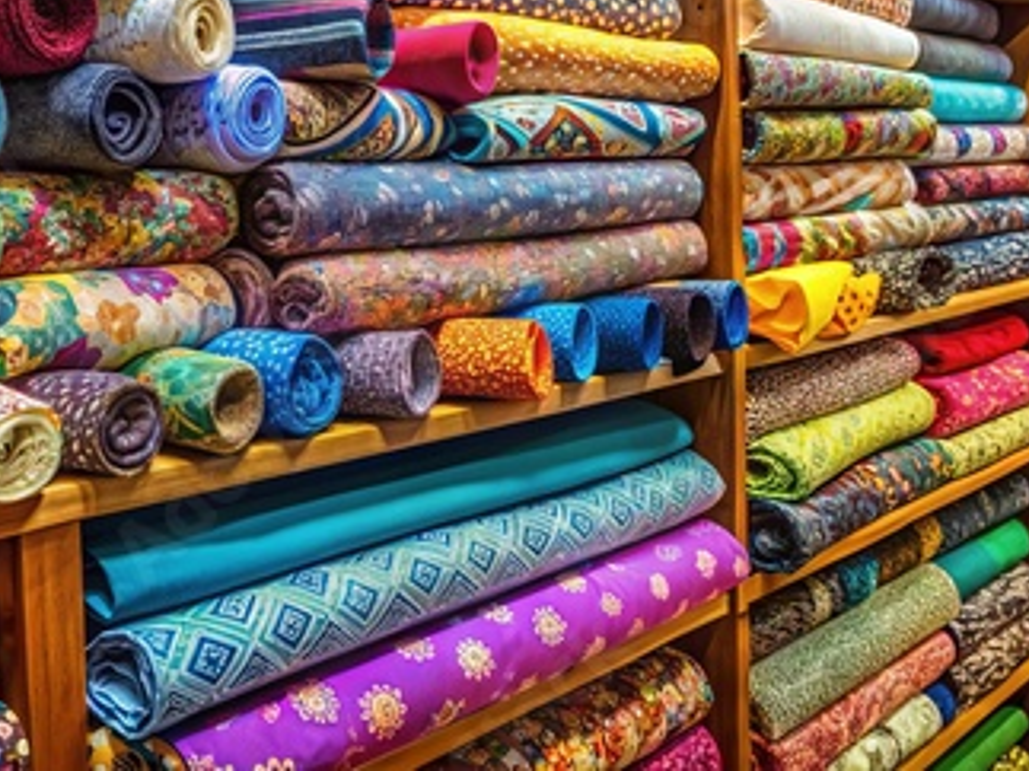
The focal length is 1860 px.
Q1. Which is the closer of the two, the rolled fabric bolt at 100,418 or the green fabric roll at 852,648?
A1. the rolled fabric bolt

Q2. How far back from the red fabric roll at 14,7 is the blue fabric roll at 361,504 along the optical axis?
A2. 0.56 m

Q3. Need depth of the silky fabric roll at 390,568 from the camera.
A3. 2.96 m

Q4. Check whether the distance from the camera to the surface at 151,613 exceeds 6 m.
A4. no

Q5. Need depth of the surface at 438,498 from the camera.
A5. 3.11 m

